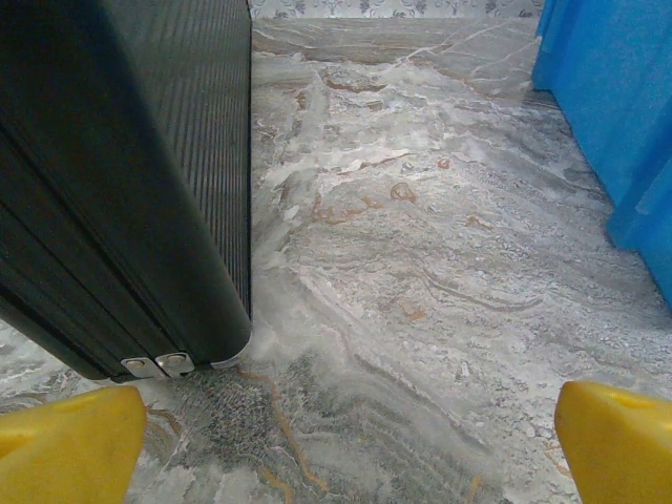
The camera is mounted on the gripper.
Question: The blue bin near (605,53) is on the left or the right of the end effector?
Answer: right

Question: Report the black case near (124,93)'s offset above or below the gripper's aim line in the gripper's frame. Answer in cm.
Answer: 6.6 up

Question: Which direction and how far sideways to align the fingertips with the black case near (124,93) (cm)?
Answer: 4.2 left

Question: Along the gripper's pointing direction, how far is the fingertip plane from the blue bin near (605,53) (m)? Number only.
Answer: 0.160

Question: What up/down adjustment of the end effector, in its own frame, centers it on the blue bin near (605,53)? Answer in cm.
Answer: 7.4 up

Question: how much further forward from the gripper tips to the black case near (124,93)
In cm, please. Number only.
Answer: 1.2

